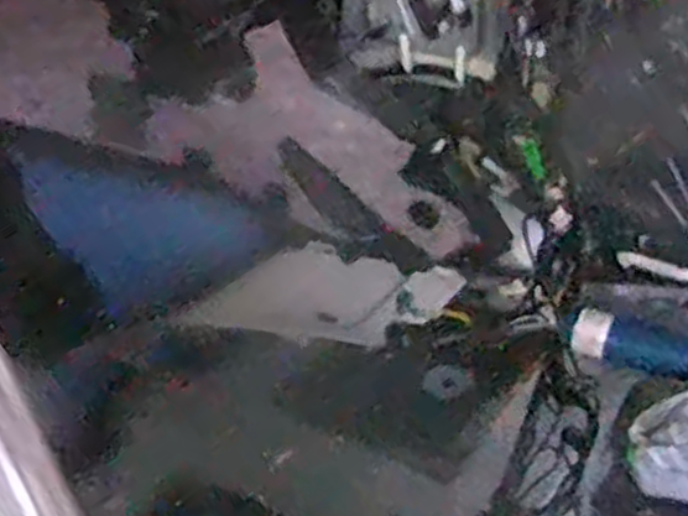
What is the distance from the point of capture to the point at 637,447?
1122 millimetres

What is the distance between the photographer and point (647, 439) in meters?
1.117

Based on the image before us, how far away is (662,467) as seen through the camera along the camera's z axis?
109.5 cm

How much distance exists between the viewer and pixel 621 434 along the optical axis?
3.722 feet

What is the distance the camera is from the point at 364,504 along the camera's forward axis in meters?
1.071

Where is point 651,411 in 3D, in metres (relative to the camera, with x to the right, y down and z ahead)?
(0.394, 0.197, 1.139)

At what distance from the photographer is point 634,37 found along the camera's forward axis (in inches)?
49.35

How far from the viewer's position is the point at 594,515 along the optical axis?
107.8 cm

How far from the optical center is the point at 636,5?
122.6 centimetres

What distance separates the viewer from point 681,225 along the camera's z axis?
1.321m

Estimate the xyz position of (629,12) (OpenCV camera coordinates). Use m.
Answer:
(0.398, -0.342, 1.238)

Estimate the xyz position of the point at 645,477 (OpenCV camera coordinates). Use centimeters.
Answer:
(37.7, 27.4, 111.4)
